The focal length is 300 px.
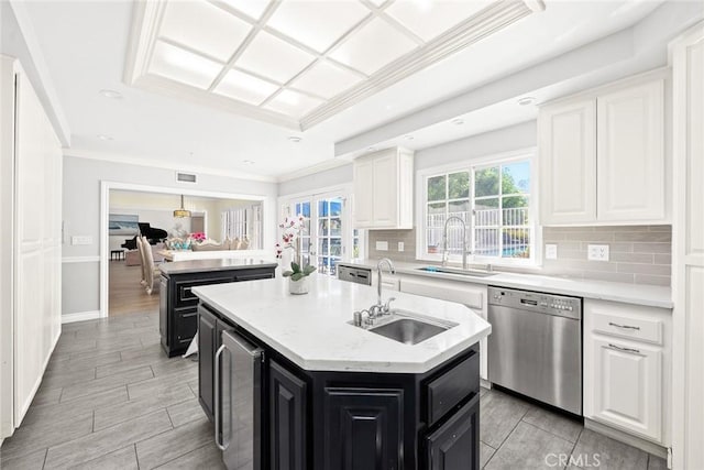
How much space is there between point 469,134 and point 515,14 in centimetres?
151

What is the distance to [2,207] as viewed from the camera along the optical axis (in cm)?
170

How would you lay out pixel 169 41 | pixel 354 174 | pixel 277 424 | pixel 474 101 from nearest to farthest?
pixel 277 424 < pixel 169 41 < pixel 474 101 < pixel 354 174

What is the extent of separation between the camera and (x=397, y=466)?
3.14ft

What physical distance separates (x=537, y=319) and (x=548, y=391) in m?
0.49

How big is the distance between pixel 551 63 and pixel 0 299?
147 inches

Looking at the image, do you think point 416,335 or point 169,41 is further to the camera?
point 169,41

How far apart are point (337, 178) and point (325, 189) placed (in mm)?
351

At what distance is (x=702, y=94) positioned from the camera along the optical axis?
4.73 ft

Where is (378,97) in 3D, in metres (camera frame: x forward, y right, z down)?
(2.76, 0.25, -1.25)

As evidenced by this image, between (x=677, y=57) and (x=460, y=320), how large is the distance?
1.77 meters

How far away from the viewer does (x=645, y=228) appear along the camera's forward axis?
218cm

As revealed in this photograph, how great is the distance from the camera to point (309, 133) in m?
3.72

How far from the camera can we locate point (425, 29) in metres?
2.01

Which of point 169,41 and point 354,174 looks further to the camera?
point 354,174

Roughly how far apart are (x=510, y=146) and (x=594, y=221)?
3.64 feet

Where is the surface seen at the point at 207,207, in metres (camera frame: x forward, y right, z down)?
(12.09, -5.77, -1.10)

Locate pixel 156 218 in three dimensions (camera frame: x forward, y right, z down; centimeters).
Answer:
(1246, -802, -68)

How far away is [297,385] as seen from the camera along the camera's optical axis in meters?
1.04

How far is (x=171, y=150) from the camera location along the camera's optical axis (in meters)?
4.54

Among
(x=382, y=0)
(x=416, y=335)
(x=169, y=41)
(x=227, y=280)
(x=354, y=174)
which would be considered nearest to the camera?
(x=416, y=335)

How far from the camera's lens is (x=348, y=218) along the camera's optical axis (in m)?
5.07
